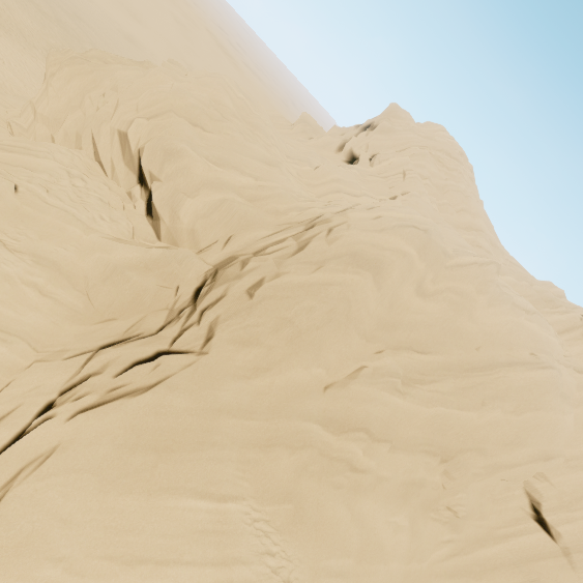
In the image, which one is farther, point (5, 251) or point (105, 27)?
point (105, 27)

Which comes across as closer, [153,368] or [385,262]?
[153,368]

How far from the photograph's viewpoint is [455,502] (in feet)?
38.5

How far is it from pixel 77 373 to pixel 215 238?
6380 mm

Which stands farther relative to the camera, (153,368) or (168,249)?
(168,249)

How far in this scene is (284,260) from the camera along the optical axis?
9810mm

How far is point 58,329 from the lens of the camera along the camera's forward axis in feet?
38.7

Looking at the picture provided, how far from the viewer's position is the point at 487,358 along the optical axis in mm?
12104

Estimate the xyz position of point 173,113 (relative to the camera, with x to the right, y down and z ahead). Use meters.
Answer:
(-4.68, -7.12, 13.25)

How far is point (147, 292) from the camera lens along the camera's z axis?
12067mm

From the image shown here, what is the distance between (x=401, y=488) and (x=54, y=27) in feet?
212

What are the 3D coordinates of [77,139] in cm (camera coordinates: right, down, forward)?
(-1068, -765, 1687)

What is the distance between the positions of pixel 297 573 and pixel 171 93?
54.3ft

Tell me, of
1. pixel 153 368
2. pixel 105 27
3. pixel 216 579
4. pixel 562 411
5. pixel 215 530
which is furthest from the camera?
pixel 105 27

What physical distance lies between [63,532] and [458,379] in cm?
1154

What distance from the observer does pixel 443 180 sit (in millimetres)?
19326

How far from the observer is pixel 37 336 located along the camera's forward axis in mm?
11236

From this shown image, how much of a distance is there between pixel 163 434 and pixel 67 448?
1.90 m

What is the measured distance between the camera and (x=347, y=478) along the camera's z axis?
945cm

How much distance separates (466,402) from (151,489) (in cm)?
987

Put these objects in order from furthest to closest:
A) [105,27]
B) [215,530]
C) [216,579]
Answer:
[105,27], [215,530], [216,579]

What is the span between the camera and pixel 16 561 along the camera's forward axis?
255 inches

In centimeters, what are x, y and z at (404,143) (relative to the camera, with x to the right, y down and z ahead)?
(721, -945, 2058)
